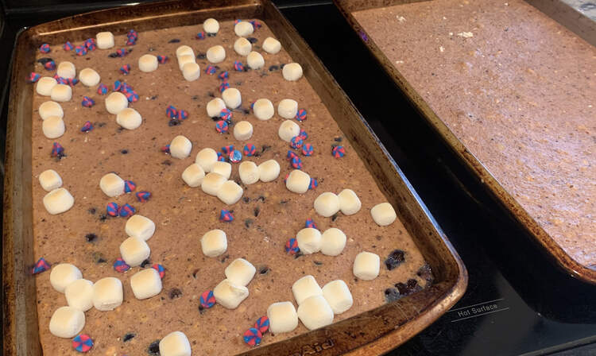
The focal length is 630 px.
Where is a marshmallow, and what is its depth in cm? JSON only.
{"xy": [315, 312], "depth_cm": 48.4}
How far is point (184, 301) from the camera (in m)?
0.499
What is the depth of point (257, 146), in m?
0.620
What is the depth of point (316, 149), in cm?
61.5
